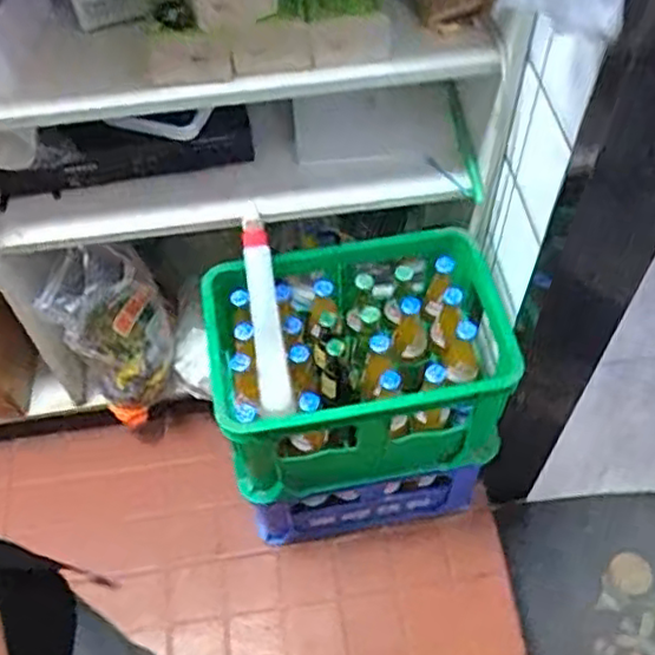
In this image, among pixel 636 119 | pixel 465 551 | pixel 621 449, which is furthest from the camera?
pixel 621 449

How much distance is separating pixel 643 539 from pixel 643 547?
14mm

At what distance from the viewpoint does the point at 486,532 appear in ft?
4.297

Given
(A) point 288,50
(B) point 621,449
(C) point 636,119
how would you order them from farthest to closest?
1. (B) point 621,449
2. (A) point 288,50
3. (C) point 636,119

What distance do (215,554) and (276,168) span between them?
2.268ft

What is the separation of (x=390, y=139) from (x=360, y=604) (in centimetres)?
77.8

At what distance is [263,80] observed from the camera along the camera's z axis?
2.952 ft

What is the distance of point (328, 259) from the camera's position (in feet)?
3.723

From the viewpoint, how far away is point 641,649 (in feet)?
4.311

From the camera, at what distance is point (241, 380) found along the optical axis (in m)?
1.068

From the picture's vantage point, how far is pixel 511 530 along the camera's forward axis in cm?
148.8

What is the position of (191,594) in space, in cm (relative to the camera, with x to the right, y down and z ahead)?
(-24.1, 47.3, 126.8)

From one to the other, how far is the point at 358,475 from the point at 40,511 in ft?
2.040

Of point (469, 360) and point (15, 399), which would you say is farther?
point (15, 399)

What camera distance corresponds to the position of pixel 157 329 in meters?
1.332

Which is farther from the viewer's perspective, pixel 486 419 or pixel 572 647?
pixel 572 647

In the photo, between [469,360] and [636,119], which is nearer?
[636,119]

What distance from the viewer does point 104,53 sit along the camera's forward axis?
93.3 centimetres

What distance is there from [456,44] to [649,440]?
3.510 ft

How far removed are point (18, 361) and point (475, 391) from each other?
0.802 m

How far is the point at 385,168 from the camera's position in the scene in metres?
1.149

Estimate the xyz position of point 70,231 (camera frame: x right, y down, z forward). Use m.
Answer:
(-0.377, -0.139, 1.073)

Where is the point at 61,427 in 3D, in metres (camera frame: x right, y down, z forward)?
(-0.519, 0.197, 1.414)
